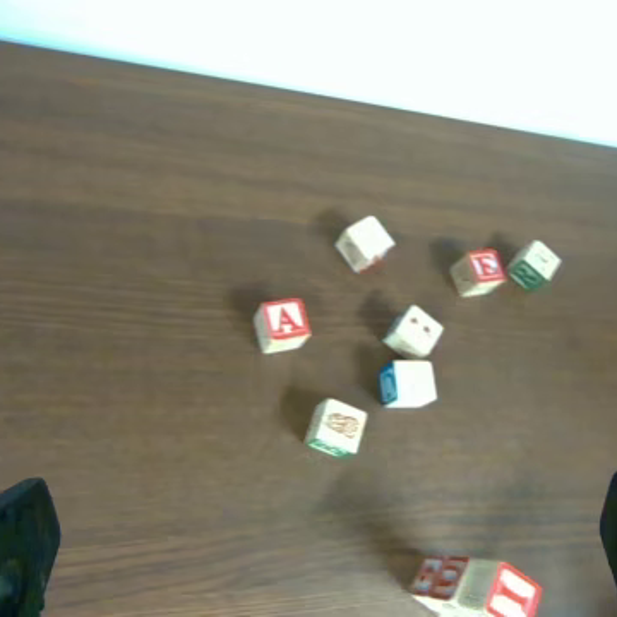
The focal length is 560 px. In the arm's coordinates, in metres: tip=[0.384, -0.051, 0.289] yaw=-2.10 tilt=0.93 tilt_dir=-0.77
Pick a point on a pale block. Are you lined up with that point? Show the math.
Pale block: at (338, 422)
Spot straight below the gripper: (187, 549)
Gap right in the image ≈ 0.092 m
Gap up in the image ≈ 0.083 m
Image right, in the arm's axes = (cos(yaw), sin(yaw)) = (cos(-2.10), sin(-2.10)) = (-0.505, -0.863)
Image up, in the arm's axes = (-sin(yaw), cos(yaw)) = (0.863, -0.505)
Move = gap right × image right + gap up × image up = 0.092 × (-0.505, -0.863) + 0.083 × (0.863, -0.505) = (0.025, -0.121) m
Target = tip + move = (0.384, -0.051) + (0.025, -0.121) = (0.409, -0.172) m
Distance to move = √(0.025² + (-0.121)²) = 0.124 m
Lined up (within 0.02 m)? 0.124 ≥ 0.02, so no
